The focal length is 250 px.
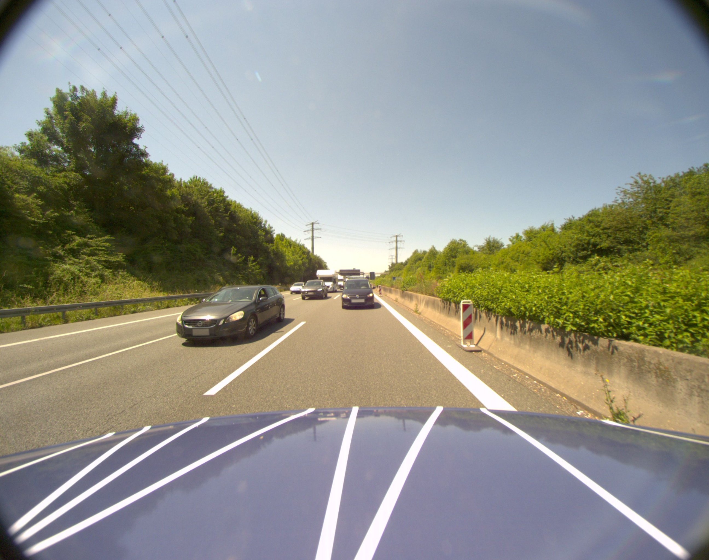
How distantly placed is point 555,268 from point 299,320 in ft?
125

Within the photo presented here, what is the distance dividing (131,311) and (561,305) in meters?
18.4

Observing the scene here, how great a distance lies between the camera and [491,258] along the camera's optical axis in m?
52.4

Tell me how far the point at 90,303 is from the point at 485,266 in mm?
57306

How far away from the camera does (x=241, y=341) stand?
649 cm

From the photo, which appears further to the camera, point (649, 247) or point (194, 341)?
point (649, 247)

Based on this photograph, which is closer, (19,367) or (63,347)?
(19,367)

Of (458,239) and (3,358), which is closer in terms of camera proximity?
(3,358)

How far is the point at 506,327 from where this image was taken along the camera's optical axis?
4.46 metres

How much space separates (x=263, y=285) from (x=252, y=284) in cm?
242

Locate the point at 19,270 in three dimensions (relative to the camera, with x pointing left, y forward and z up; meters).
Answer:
(17.41, 12.86, 0.64)

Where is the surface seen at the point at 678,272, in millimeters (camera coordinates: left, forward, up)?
(-25656, 19786, 838)

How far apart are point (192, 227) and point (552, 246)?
4774cm

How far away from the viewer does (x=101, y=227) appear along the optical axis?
2122cm

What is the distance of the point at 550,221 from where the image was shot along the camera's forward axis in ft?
149

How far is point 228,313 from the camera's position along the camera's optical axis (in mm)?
6415

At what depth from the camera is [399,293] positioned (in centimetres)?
1649

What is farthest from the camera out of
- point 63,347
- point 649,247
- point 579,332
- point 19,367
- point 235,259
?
point 235,259

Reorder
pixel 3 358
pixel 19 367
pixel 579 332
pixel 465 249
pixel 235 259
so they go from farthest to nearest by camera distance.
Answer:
pixel 465 249 → pixel 235 259 → pixel 3 358 → pixel 19 367 → pixel 579 332

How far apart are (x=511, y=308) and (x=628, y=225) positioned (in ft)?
110

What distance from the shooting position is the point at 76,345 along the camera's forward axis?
23.4ft

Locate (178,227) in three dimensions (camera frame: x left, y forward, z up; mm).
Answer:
(20570, 28907, 6462)

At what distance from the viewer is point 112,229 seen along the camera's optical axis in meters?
23.2
